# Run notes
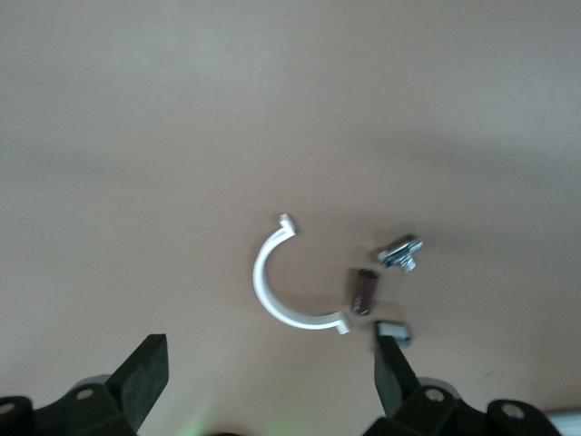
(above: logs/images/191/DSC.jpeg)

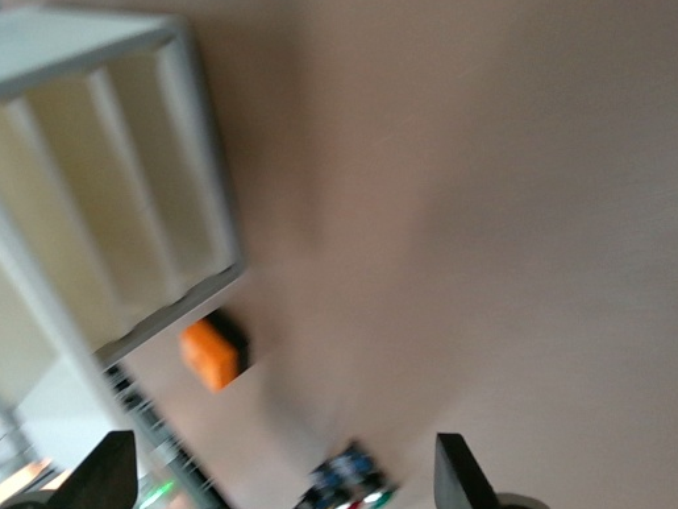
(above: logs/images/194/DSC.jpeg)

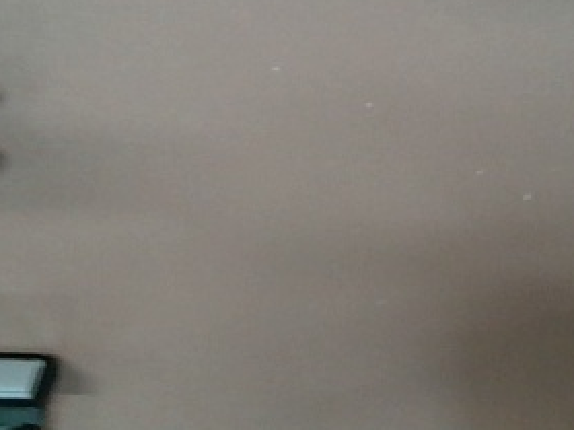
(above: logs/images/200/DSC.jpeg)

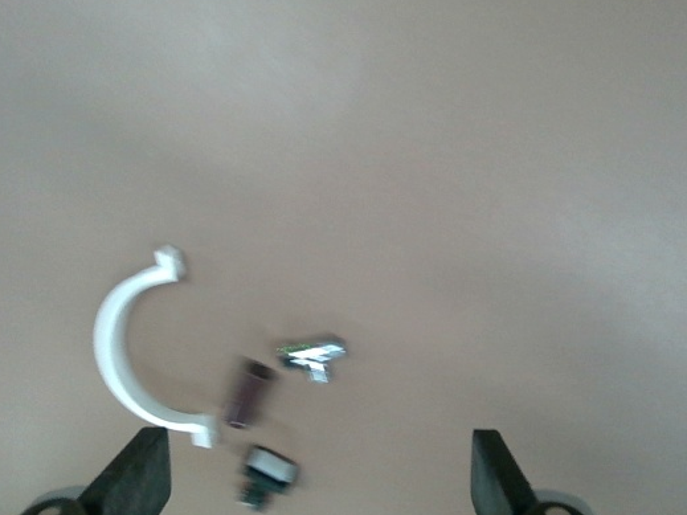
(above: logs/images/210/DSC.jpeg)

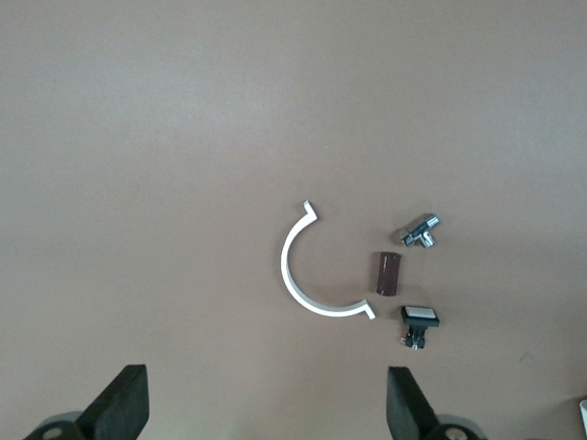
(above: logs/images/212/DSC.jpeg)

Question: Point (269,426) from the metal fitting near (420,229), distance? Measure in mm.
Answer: about 407 millimetres

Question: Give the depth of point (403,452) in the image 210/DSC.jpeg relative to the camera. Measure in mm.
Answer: about 508 millimetres

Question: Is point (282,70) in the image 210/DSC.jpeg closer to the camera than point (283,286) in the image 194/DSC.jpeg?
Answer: yes

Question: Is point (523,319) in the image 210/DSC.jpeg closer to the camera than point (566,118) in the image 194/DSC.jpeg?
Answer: no

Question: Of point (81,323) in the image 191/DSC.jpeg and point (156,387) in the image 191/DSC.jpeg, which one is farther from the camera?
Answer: point (81,323) in the image 191/DSC.jpeg

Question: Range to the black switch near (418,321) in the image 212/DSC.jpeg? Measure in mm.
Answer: about 584 millimetres

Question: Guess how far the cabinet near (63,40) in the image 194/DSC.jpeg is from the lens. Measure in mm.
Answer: about 427 millimetres

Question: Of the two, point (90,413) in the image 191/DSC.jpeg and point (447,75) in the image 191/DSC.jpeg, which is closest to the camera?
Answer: point (90,413) in the image 191/DSC.jpeg

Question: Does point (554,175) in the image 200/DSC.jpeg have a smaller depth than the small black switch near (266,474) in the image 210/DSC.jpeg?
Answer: yes

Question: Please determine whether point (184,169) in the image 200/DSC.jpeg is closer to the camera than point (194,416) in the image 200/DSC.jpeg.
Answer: yes

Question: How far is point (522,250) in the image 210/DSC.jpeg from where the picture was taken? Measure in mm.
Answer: about 462 millimetres

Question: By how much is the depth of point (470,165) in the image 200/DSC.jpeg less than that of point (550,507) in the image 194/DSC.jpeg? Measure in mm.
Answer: 69 millimetres

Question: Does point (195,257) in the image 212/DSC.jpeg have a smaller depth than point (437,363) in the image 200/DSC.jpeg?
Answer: no

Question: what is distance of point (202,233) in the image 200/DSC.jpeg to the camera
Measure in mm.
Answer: about 370 millimetres

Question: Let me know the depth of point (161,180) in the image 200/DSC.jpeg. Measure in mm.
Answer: about 360 millimetres

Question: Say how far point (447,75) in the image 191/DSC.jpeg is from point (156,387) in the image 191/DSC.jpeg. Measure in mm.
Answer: about 434 millimetres

